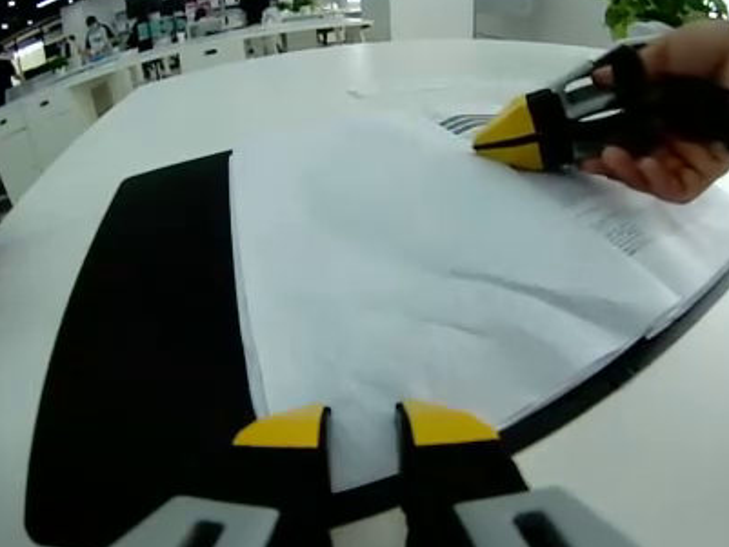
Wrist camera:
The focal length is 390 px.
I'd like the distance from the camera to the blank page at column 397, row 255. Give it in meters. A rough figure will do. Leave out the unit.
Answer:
0.19
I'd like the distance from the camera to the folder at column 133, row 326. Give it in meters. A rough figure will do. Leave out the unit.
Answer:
0.17
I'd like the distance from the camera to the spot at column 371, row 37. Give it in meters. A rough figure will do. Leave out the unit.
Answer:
2.62
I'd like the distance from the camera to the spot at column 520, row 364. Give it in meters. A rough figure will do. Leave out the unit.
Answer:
0.13
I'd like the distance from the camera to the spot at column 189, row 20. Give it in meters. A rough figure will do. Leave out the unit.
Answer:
3.38
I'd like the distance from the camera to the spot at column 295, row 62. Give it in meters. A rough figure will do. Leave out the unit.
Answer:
0.72
